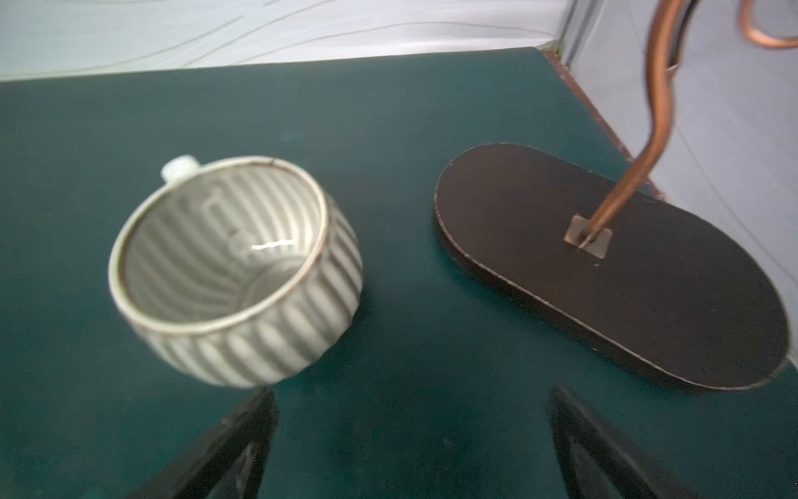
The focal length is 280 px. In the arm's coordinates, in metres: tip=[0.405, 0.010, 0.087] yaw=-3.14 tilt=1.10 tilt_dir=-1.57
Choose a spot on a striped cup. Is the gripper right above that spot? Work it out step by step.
Striped cup: at (233, 277)
Going straight down, the gripper lands at: (401, 429)
Offset right in the picture ≈ -0.104 m
Offset up in the picture ≈ 0.072 m
Picture right, in the arm's axes = (cos(yaw), sin(yaw)) = (cos(-3.14), sin(-3.14)) = (-1.000, -0.002)
Picture up, in the arm's axes = (-sin(yaw), cos(yaw)) = (0.002, -1.000)
Move = offset right · picture right + offset up · picture up = -0.104 · (-1.000, -0.002) + 0.072 · (0.002, -1.000) = (0.104, -0.072) m
Goal = tip + move = (0.405, 0.010) + (0.104, -0.072) = (0.509, -0.062) m
Length of the move = √(0.104² + (-0.072)²) = 0.126 m
Lined up (within 0.02 m)? 0.126 ≥ 0.02, so no
